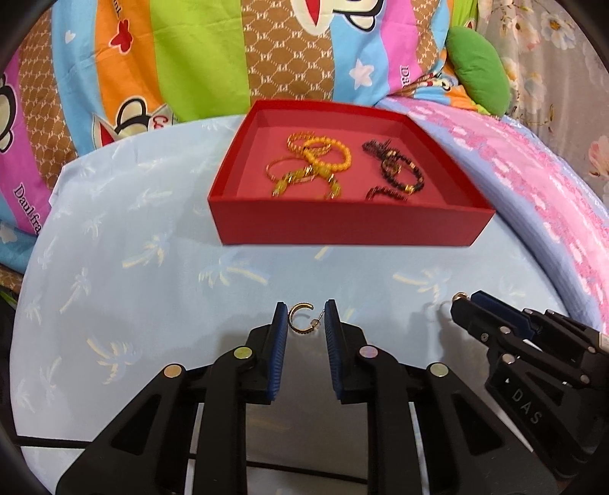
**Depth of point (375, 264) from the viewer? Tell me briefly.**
Close to 182 millimeters.

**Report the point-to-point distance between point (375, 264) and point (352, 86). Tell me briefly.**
Best guess: 348 millimeters.

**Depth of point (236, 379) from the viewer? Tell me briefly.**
Close to 60 millimeters.

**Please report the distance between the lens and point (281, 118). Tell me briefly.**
Around 322 millimeters.

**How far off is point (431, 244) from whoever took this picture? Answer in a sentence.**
It's 195 millimeters away.

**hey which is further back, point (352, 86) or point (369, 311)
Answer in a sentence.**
Point (352, 86) is deeper.

